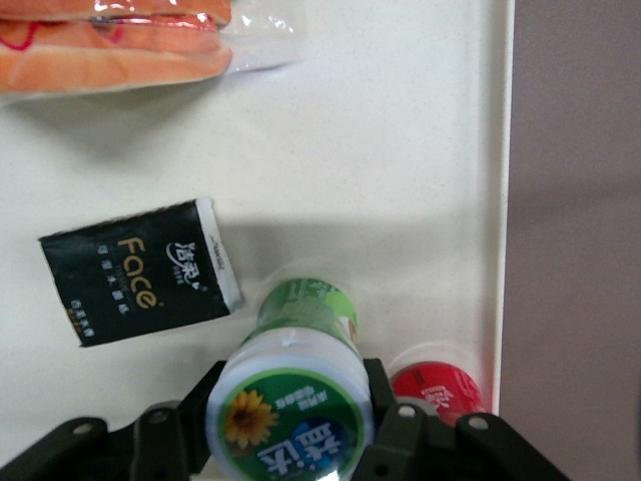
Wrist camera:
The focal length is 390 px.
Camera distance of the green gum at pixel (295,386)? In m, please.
0.115 m
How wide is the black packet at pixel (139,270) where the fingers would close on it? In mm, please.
71 mm
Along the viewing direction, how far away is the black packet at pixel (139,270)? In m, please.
0.165 m
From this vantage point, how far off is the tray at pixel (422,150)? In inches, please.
7.2 in
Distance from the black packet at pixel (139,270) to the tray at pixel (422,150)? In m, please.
0.138 m
